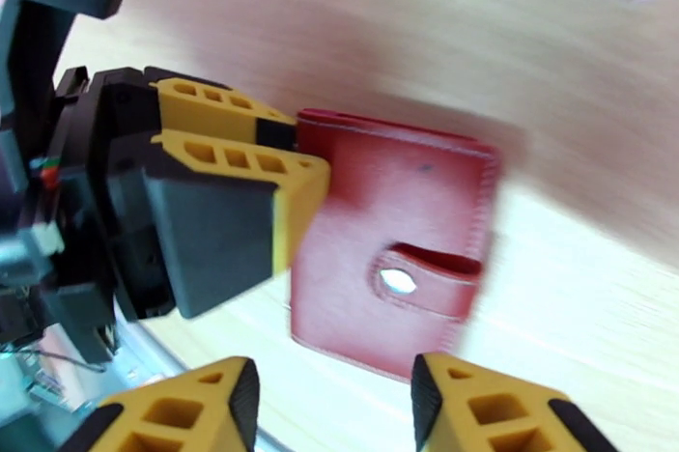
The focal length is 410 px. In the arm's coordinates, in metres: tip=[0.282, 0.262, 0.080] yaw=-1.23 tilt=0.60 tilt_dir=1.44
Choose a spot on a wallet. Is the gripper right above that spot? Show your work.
Wallet: pixel (387, 267)
Spot straight below the gripper: (422, 279)
Offset right in the image: about -0.013 m
Offset up in the image: about 0.002 m
Image right, in the arm's axes = (cos(yaw), sin(yaw)) = (cos(-1.23), sin(-1.23)) = (0.334, -0.942)
Image up, in the arm's axes = (-sin(yaw), cos(yaw)) = (0.942, 0.334)
Move = offset right * image right + offset up * image up = -0.013 * (0.334, -0.942) + 0.002 * (0.942, 0.334) = (-0.002, 0.013) m
Target = tip + move = (0.282, 0.262) + (-0.002, 0.013) = (0.280, 0.275) m
Distance to move = sqrt((-0.002)^2 + 0.013^2) = 0.013 m
Lined up (within 0.02 m)? 0.013 < 0.02, so yes
